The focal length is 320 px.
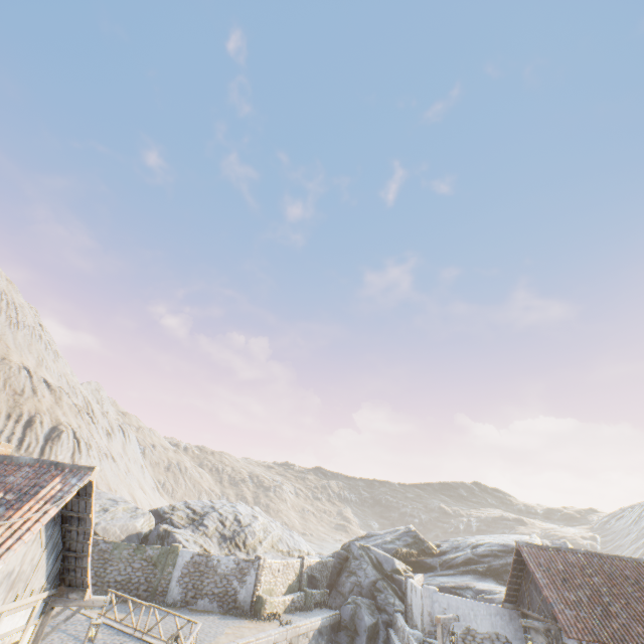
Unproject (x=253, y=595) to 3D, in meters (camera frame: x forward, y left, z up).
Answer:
(21.73, 4.65, -18.44)

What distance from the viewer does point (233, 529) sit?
1216 inches

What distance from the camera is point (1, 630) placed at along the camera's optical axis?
7469 millimetres

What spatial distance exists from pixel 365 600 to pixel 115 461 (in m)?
55.0

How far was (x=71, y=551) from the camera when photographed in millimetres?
8938

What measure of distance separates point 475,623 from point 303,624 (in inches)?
414

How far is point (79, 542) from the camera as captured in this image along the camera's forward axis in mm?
8836

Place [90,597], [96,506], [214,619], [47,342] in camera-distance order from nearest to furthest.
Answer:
[90,597], [214,619], [96,506], [47,342]

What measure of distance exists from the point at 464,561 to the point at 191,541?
2473 centimetres

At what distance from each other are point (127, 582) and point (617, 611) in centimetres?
2700

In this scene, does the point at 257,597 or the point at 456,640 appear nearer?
the point at 456,640

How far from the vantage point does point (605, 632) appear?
13.0 meters

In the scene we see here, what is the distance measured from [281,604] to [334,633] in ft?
16.3

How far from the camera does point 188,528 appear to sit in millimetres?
28812

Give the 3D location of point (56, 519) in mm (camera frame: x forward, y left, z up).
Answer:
(8516, 7012, -5229)

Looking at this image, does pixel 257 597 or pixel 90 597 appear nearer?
pixel 90 597

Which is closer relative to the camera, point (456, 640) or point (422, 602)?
point (456, 640)

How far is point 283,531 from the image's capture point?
123 feet

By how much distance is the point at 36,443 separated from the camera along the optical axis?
1736 inches

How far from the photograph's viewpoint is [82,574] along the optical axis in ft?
29.9

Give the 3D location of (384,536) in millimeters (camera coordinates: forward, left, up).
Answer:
(35375, -6909, -23602)

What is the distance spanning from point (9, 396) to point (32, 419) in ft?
19.9

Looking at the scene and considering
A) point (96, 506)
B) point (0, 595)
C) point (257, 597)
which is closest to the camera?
point (0, 595)
